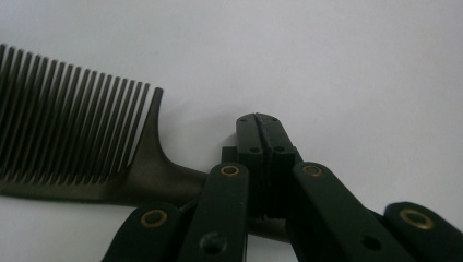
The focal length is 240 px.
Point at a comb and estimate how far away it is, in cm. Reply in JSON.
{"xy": [82, 154], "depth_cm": 8.3}
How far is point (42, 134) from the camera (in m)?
0.080
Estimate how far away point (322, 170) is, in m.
0.074
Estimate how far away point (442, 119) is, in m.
0.141
